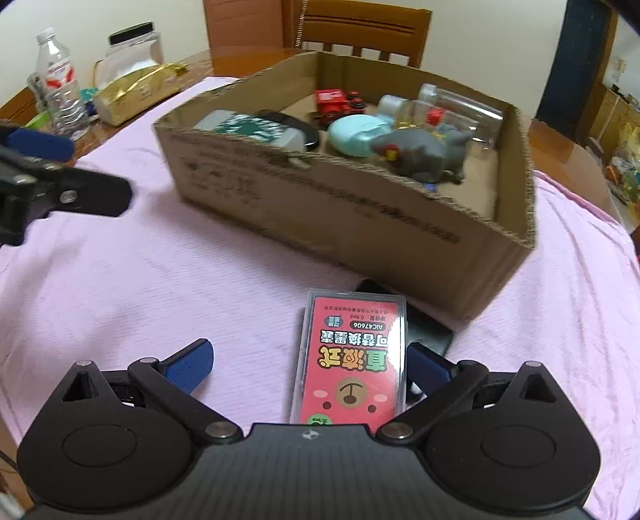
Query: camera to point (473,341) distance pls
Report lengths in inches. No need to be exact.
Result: Approximately 6 in.
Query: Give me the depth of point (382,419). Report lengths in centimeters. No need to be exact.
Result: About 12 cm.
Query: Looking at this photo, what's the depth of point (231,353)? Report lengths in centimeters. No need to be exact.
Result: About 16 cm from the camera.
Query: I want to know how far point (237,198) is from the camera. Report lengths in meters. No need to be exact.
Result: It's 0.19 m away.
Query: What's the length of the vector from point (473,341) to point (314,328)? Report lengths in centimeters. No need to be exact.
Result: Around 11 cm, point to point.
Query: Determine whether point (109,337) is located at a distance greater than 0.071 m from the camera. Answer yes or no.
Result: Yes
